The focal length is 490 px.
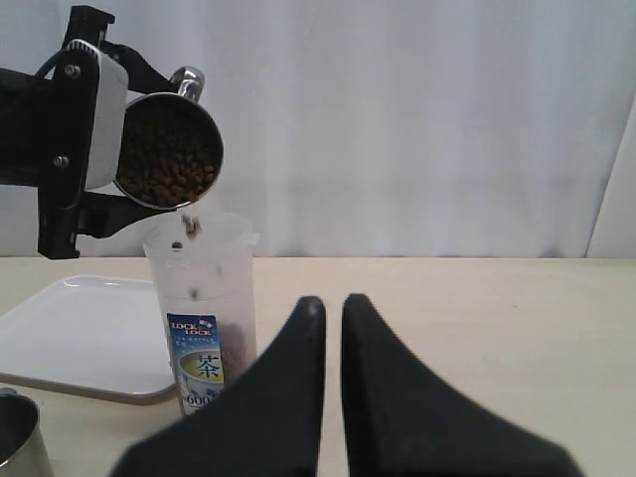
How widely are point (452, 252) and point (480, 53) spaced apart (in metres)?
0.285

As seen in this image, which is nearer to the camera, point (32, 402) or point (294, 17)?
point (32, 402)

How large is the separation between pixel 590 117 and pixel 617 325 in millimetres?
266

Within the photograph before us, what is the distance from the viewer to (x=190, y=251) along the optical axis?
1.146 feet

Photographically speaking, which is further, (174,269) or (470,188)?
(470,188)

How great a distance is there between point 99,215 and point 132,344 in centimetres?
32.1

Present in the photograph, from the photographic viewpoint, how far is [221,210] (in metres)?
0.730

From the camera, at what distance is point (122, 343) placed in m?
0.541

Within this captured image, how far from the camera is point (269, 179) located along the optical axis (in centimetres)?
70.4

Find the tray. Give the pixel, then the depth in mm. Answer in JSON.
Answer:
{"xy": [80, 329], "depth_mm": 570}

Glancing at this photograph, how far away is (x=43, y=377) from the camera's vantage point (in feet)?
1.592

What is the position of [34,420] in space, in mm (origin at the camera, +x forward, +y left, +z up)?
(325, 186, -133)

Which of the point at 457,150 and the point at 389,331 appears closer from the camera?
the point at 389,331

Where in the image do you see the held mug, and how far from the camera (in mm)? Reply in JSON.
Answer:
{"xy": [170, 149], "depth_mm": 275}

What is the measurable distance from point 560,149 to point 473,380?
35.9 centimetres

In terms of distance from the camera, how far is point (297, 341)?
9.0cm

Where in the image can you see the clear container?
(204, 299)

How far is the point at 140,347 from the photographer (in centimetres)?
53.2

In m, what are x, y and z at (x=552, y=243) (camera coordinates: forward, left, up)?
(0.722, -0.343, -0.037)

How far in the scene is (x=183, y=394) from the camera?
40.3 cm
